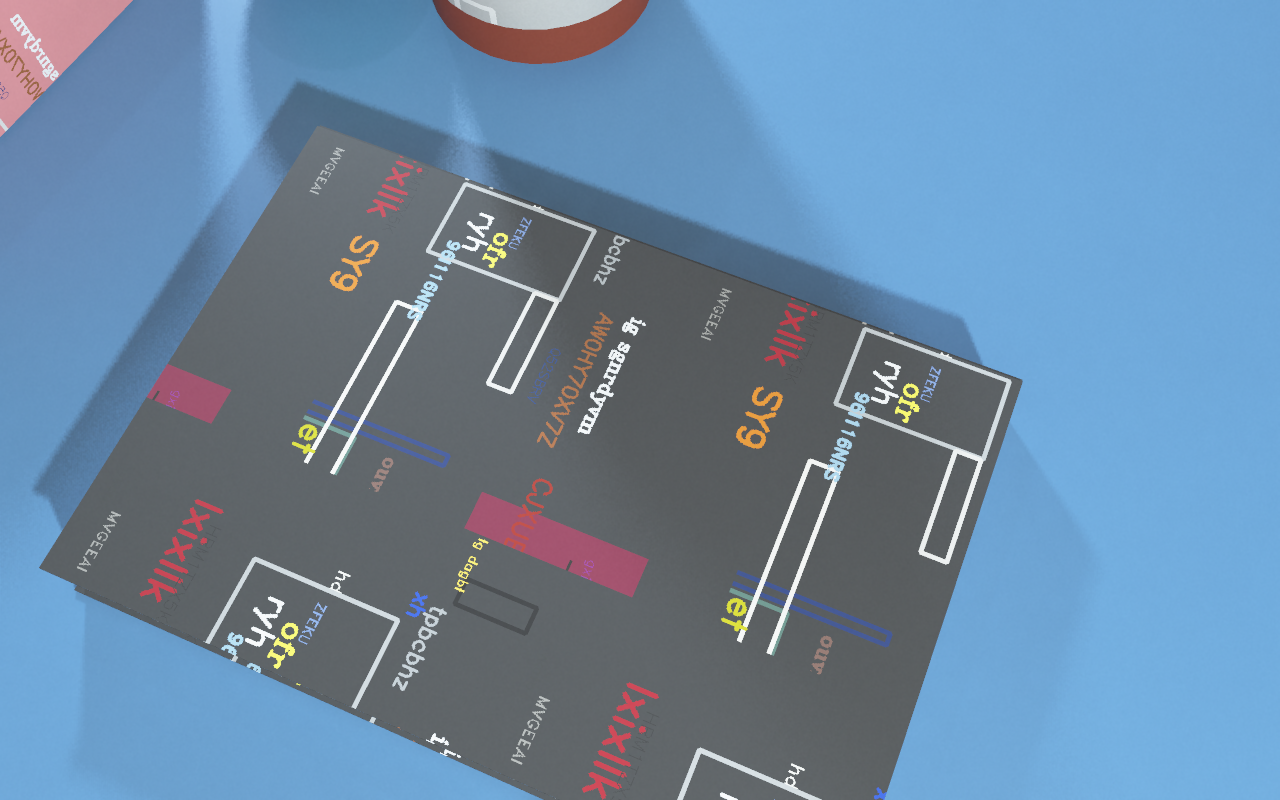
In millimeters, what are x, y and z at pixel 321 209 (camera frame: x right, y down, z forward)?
(-82, -49, 323)

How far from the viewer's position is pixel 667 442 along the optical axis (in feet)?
0.974

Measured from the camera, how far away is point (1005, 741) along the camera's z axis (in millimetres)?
288

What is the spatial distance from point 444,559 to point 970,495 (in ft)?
0.399

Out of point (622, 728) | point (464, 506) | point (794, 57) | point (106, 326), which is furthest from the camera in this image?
point (794, 57)

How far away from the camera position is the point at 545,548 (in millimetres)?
287

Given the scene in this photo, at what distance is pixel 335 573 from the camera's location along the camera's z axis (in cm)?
28.5

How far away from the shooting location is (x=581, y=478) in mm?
293

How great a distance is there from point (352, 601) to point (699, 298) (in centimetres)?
11.0

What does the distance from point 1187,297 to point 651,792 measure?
19.3cm

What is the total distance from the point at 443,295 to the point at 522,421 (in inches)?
1.57

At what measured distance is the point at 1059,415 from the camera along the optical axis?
0.321m

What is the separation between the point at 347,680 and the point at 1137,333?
216 millimetres

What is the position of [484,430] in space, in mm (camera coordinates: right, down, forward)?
(-37, 7, 298)

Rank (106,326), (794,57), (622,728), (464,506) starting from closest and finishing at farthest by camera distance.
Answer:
(622,728) → (464,506) → (106,326) → (794,57)

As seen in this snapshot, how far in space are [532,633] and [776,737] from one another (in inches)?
2.27

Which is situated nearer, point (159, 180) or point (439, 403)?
point (439, 403)

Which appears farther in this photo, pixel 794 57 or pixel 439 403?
pixel 794 57

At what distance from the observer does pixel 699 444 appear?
29.7 cm

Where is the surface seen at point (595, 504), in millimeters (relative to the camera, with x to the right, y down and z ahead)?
(-10, 24, 291)

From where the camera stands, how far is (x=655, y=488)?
0.959 feet

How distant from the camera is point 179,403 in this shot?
302mm

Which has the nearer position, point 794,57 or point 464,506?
point 464,506
